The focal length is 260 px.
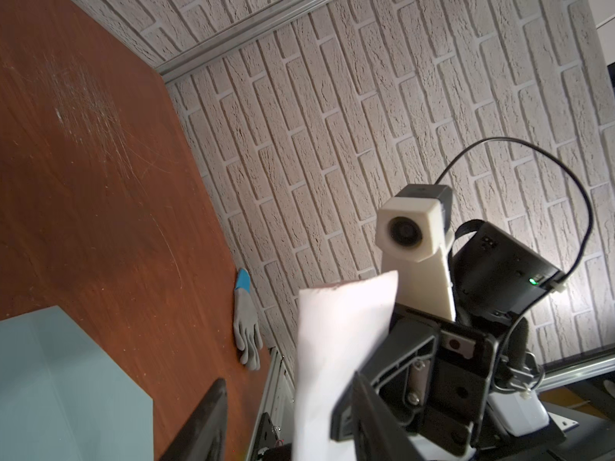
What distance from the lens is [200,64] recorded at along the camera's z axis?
64.1 cm

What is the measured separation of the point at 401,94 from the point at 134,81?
1.884 ft

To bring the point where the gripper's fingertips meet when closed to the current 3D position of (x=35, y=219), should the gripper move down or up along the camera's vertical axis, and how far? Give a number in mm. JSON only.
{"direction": "up", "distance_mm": 63}

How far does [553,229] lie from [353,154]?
508 mm

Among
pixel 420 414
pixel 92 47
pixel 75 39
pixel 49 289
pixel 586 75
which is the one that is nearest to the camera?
pixel 420 414

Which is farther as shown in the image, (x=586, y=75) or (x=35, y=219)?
(x=586, y=75)

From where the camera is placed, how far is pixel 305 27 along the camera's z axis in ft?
2.110

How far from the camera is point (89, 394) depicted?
206 mm

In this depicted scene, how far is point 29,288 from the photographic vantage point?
19.1 centimetres

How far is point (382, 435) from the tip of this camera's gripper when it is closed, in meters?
0.037

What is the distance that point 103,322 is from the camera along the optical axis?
0.797 feet

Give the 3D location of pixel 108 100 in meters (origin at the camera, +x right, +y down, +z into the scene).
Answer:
(-0.299, -0.182, 0.376)

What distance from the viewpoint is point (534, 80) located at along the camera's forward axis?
0.636m

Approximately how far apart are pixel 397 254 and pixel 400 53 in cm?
63.8

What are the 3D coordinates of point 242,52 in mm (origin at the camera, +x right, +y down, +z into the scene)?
(-164, -412, 651)

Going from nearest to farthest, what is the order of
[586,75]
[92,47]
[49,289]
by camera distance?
[49,289]
[92,47]
[586,75]

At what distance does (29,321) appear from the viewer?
18.3cm

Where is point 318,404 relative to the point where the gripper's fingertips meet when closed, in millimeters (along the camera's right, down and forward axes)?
(11, 18, 21)

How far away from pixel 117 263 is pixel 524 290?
39.5cm

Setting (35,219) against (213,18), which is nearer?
(35,219)

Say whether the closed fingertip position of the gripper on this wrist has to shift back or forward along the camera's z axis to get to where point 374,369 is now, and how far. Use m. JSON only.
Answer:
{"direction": "forward", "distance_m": 0.048}

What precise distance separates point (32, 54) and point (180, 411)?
420mm

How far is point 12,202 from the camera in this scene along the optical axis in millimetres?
202

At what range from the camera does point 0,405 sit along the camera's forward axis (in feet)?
0.497

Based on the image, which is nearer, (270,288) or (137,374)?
(137,374)

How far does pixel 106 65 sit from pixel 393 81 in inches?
22.96

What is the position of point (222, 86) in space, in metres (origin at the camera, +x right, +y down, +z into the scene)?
(-0.219, -0.340, 0.659)
